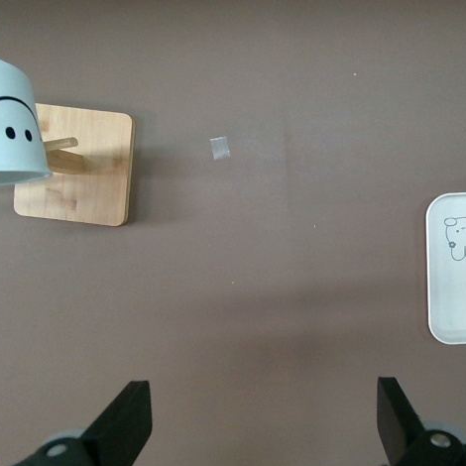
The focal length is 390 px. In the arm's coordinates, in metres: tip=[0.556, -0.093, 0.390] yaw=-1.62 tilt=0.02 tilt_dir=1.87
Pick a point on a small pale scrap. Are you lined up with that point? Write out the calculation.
Small pale scrap: at (222, 148)
Where the gripper would land: (290, 258)
Gap right in the picture: about -0.092 m
Gap up in the picture: about 0.161 m
Picture right, in the arm's axes = (cos(yaw), sin(yaw)) = (cos(-1.62), sin(-1.62)) = (-0.049, -0.999)
Picture up, in the arm's axes = (-sin(yaw), cos(yaw)) = (0.999, -0.049)
Move = gap right * picture right + gap up * picture up = -0.092 * (-0.049, -0.999) + 0.161 * (0.999, -0.049) = (0.165, 0.084) m
Goal = tip + move = (0.556, -0.093) + (0.165, 0.084) = (0.721, -0.009) m
Distance to move = sqrt(0.165^2 + 0.084^2) = 0.185 m
Lined up (within 0.02 m)? 0.185 >= 0.02, so no
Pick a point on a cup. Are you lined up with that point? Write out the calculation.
Cup: at (5, 119)
Where the gripper would land: (290, 258)
Gap right in the picture: about -0.202 m
Gap up in the picture: about 0.147 m
Picture right, in the arm's axes = (cos(yaw), sin(yaw)) = (cos(-1.62), sin(-1.62)) = (-0.049, -0.999)
Picture up, in the arm's axes = (-sin(yaw), cos(yaw)) = (0.999, -0.049)
Move = gap right * picture right + gap up * picture up = -0.202 * (-0.049, -0.999) + 0.147 * (0.999, -0.049) = (0.157, 0.195) m
Goal = tip + move = (0.556, -0.093) + (0.157, 0.195) = (0.713, 0.102) m
Distance to move = sqrt(0.157^2 + 0.195^2) = 0.250 m
Lined up (within 0.02 m)? 0.250 >= 0.02, so no
